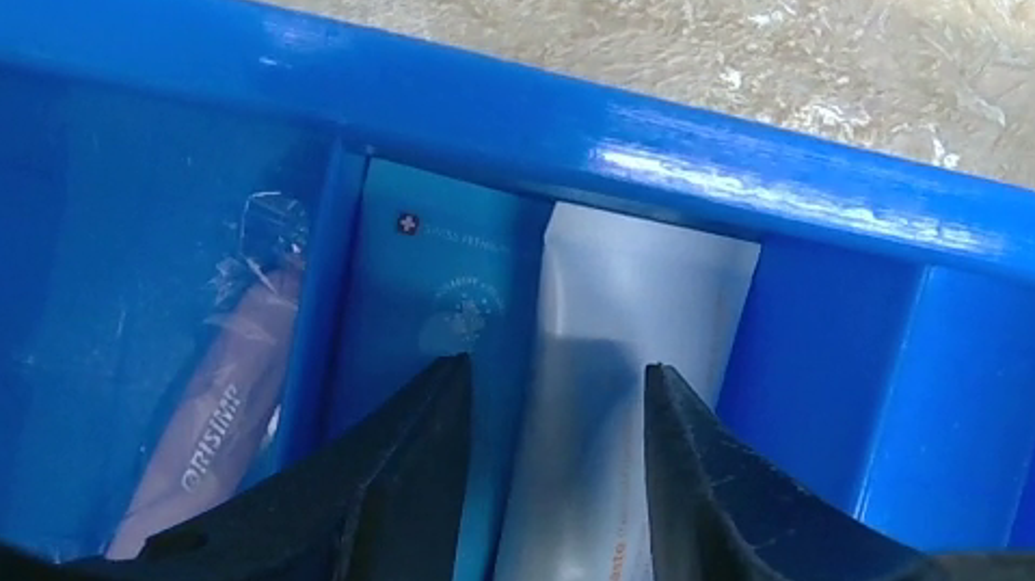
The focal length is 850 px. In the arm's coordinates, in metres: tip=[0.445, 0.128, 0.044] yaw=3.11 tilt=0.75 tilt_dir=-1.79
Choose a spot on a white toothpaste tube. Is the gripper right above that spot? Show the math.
White toothpaste tube: pixel (599, 430)
Where the gripper would land: (552, 375)
Offset right in the image: about 0.009 m
Offset up in the image: about -0.010 m
Image right, in the arm's axes = (cos(yaw), sin(yaw)) = (cos(3.11), sin(3.11)) = (-1.000, 0.032)
Image up, in the arm's axes = (-sin(yaw), cos(yaw)) = (-0.032, -1.000)
Move = offset right * image right + offset up * image up = 0.009 * (-1.000, 0.032) + (-0.010) * (-0.032, -1.000) = (-0.009, 0.010) m
New position = tip + move = (0.445, 0.128) + (-0.009, 0.010) = (0.436, 0.138) m
Distance to move = sqrt((-0.009)^2 + 0.010^2) = 0.013 m
Lined up (within 0.02 m)? 0.013 < 0.02, so yes
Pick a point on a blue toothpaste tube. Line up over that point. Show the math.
Blue toothpaste tube: pixel (415, 312)
Where the gripper would land: (552, 375)
Offset right in the image: about -0.023 m
Offset up in the image: about 0.012 m
Image right, in the arm's axes = (cos(yaw), sin(yaw)) = (cos(3.11), sin(3.11)) = (-1.000, 0.032)
Image up, in the arm's axes = (-sin(yaw), cos(yaw)) = (-0.032, -1.000)
Move = offset right * image right + offset up * image up = -0.023 * (-1.000, 0.032) + 0.012 * (-0.032, -1.000) = (0.023, -0.013) m
New position = tip + move = (0.445, 0.128) + (0.023, -0.013) = (0.468, 0.115) m
Distance to move = sqrt(0.023^2 + (-0.013)^2) = 0.026 m
Already lined up (within 0.02 m)? 0.026 >= 0.02, so no
